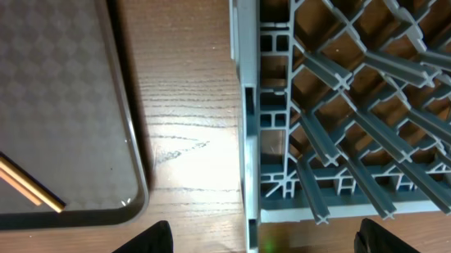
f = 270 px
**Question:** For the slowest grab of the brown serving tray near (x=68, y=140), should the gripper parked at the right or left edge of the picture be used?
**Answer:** right

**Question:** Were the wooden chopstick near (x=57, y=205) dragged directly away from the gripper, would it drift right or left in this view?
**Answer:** left

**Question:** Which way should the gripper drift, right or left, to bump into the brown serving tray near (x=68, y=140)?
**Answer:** left

